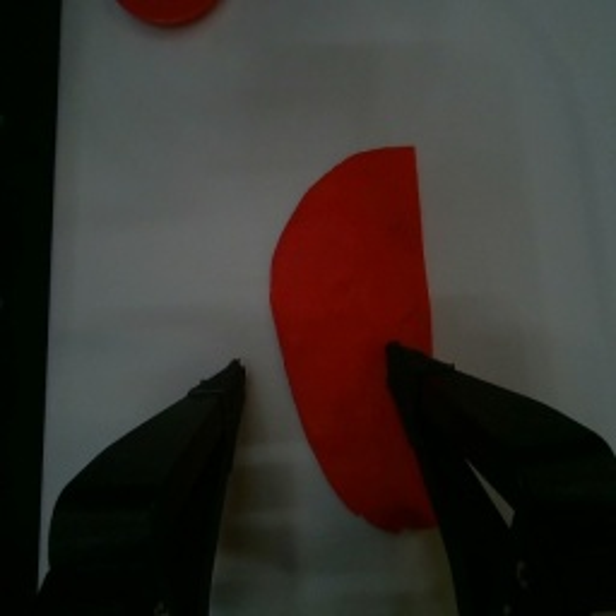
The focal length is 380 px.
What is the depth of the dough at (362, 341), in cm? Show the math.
True size ≈ 5.9 cm
Edge pixels: (282, 349), (430, 335)
Size in pixels = sqrt((430 - 282)^2 + (349 - 335)^2) = 149 px
Distance = focal length * true size / size in pixels = 380 * 5.9 / 149 = 15.0 cm
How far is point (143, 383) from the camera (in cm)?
15.0
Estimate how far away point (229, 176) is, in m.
0.160
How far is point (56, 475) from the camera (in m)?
0.146
